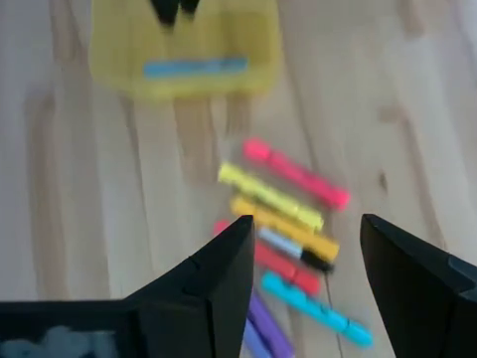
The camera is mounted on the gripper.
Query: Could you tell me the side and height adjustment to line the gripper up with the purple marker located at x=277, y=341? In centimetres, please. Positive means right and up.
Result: (-2, -20)
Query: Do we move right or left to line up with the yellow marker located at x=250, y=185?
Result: left
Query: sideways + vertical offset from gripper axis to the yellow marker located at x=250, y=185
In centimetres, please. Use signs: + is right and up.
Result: (-4, -7)
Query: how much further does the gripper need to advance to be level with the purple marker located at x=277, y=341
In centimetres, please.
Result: 14
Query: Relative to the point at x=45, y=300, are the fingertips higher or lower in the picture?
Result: higher
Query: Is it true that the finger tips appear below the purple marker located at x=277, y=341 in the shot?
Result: no
